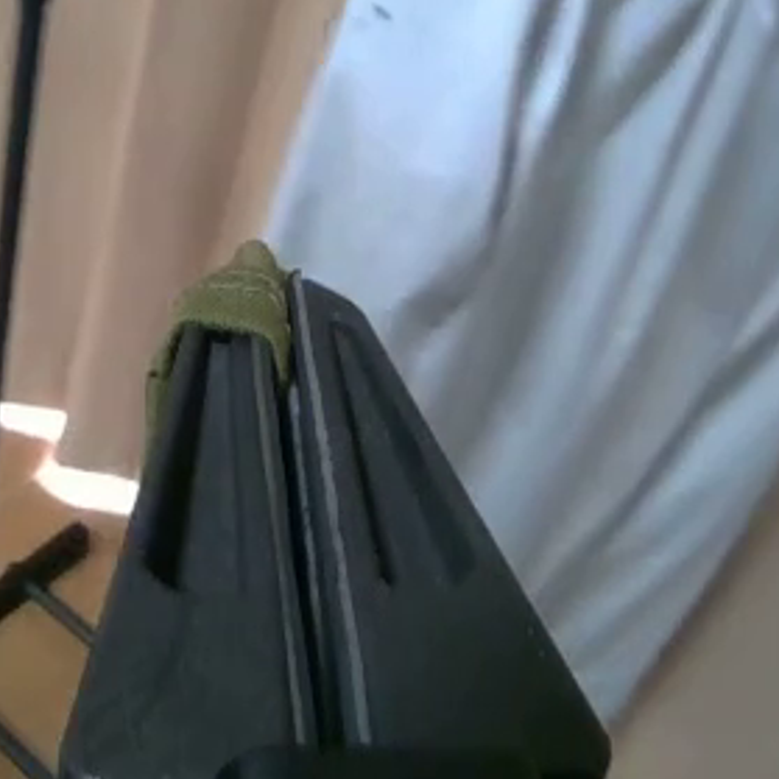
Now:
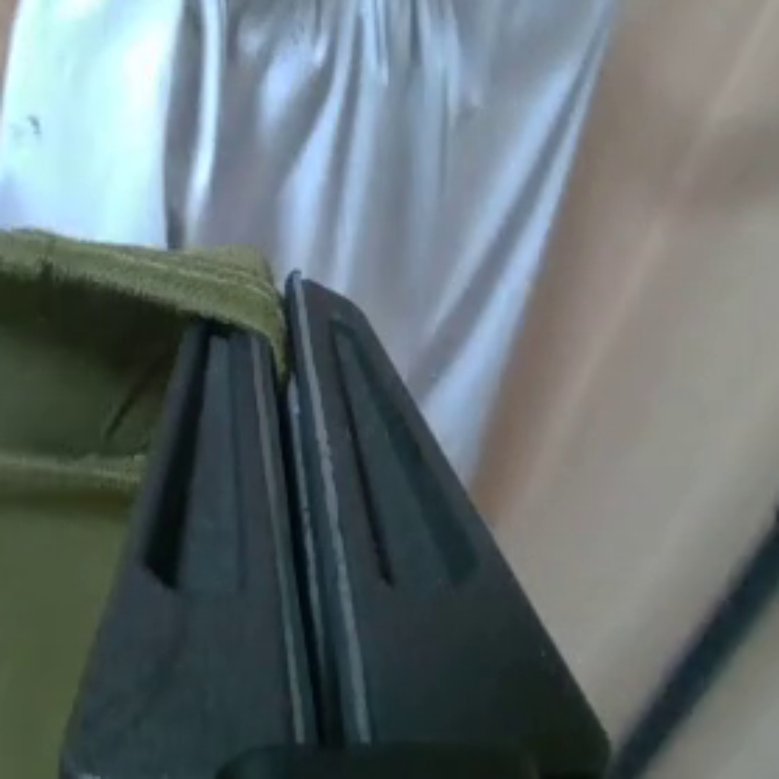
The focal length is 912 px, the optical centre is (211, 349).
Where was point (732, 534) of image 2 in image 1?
out of view
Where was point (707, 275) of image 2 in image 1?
out of view
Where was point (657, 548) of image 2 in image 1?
out of view
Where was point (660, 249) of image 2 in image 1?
out of view
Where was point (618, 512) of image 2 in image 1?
out of view
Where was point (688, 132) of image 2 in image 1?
out of view
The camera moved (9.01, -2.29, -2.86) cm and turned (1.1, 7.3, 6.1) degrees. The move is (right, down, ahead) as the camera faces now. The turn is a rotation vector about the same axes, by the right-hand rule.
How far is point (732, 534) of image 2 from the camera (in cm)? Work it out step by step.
In image 1: out of view, so can't triangulate
Estimated depth ≈ 80.4 cm
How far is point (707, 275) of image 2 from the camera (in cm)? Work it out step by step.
In image 1: out of view, so can't triangulate
Estimated depth ≈ 70.9 cm
